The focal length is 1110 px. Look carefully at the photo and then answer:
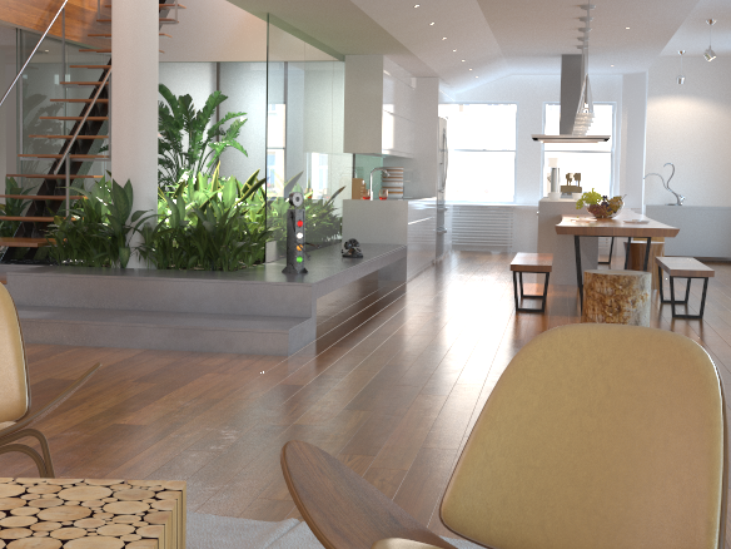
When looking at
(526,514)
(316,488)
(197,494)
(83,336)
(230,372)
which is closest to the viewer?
(316,488)

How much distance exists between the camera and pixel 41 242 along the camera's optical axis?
796cm

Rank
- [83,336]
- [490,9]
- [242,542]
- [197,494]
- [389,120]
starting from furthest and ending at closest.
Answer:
1. [389,120]
2. [490,9]
3. [83,336]
4. [197,494]
5. [242,542]

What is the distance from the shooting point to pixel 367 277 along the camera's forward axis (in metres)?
10.7

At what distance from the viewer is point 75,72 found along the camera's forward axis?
10620mm

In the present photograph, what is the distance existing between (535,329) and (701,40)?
6.80 meters

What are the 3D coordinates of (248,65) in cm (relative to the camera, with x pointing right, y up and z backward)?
(-128, 227, -1203)

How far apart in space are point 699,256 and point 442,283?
5192mm

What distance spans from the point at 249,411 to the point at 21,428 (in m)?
2.07

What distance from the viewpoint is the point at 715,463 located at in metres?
2.08

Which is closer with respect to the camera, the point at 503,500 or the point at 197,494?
the point at 503,500

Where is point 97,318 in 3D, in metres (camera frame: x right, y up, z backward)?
(-1.64, -0.27, -6.72)

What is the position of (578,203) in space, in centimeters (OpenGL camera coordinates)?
(195, 65, -1020)

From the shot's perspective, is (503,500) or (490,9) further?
(490,9)

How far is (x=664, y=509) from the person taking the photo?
6.94 ft

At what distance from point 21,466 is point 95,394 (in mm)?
1315

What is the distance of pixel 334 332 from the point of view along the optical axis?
7428mm

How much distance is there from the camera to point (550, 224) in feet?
36.7

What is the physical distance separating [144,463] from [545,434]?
208cm

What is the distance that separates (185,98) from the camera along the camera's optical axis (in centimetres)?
1136

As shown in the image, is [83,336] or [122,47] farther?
[122,47]

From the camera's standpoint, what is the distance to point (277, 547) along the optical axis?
3.09 m

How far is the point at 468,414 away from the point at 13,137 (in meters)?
9.28
